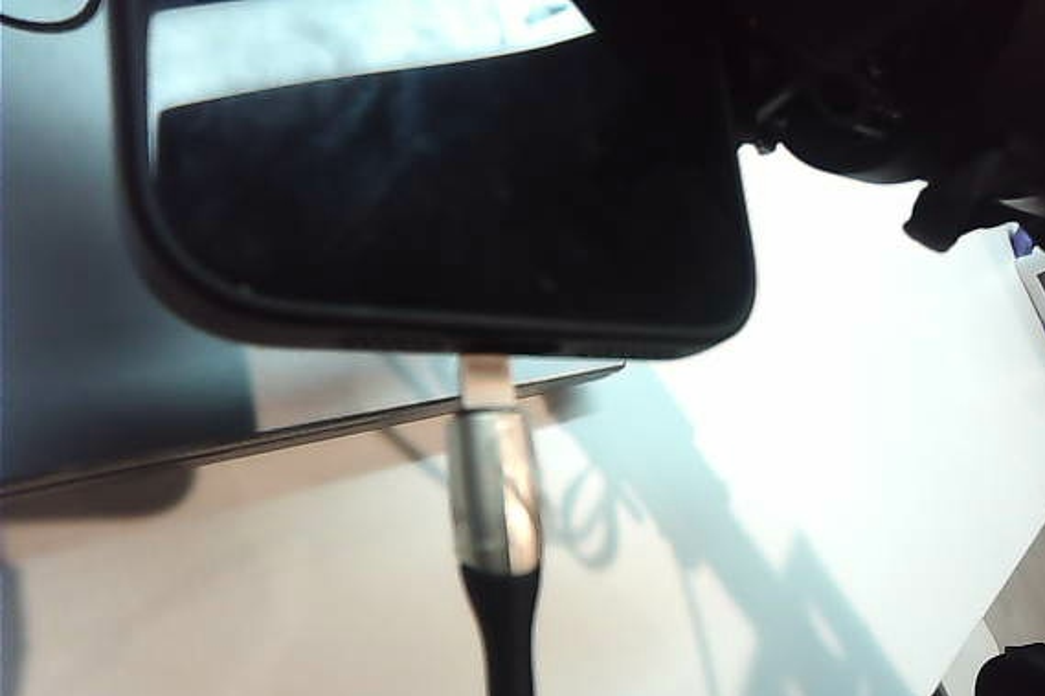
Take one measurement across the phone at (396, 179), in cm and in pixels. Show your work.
Actual size ≈ 7.6 cm
Endpoints: (122, 179), (739, 179)
Size in the image = 739 - 122 = 617 px
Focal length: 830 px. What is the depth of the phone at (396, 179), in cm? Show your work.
Distance from the camera = focal length × actual size / size in the image = 830 × 7.6 / 617 = 10.2 cm
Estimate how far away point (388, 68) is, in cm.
9.3
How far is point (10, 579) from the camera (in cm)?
15.3
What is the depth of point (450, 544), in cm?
23.0
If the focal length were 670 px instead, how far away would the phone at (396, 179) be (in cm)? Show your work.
Distance from the camera = focal length × actual size / size in the image = 670 × 7.6 / 617 = 8.3 cm
